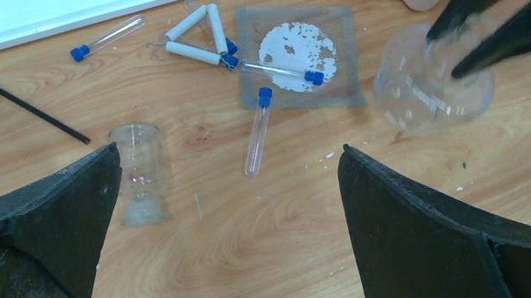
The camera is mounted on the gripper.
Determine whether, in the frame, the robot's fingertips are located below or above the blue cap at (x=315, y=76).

below

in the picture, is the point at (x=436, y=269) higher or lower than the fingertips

lower

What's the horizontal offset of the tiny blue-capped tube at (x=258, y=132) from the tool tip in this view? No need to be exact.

24mm right

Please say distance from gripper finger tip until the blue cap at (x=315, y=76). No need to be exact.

251mm

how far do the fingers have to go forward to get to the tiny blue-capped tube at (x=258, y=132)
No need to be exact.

126mm

